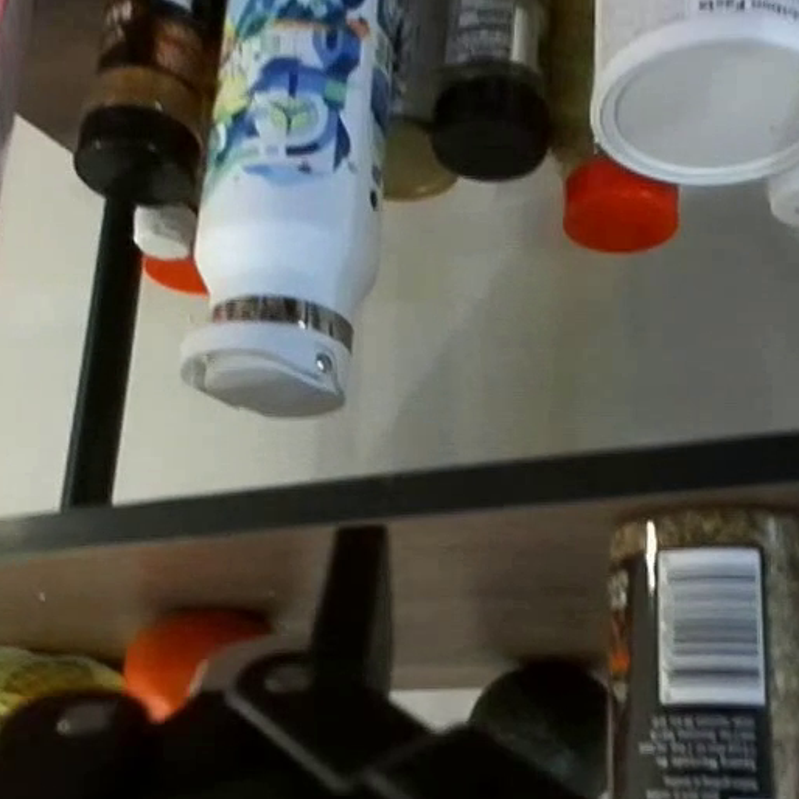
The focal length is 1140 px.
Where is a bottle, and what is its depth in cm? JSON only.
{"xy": [305, 73], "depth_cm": 47.2}
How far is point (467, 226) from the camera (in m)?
0.785
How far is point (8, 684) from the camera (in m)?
0.483
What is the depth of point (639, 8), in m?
0.439
